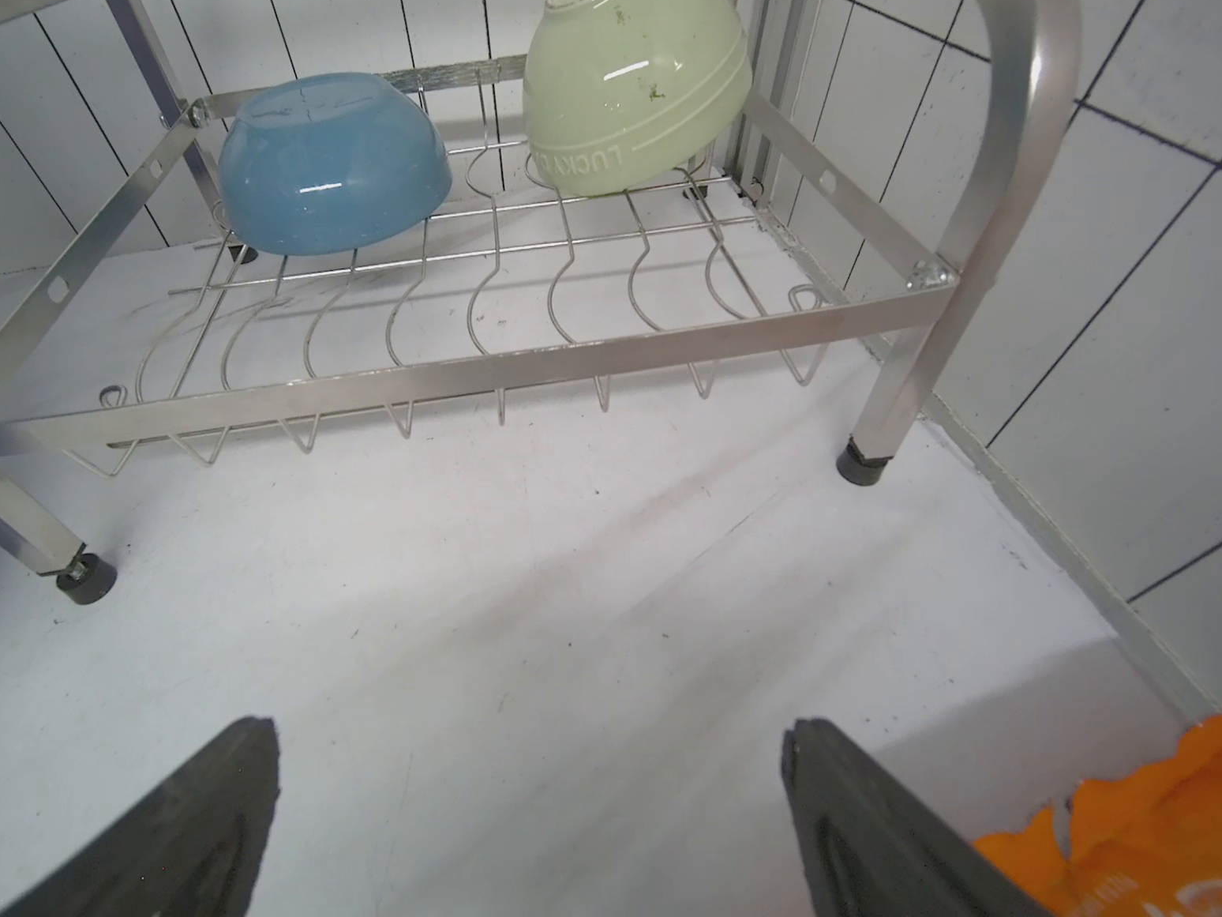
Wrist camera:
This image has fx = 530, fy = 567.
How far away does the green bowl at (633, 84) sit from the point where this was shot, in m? 0.222 metres
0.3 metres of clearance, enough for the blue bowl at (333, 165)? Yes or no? Yes
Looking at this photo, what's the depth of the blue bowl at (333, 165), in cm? 23.3 centimetres
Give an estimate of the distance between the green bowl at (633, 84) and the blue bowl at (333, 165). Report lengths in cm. 13.3 centimetres
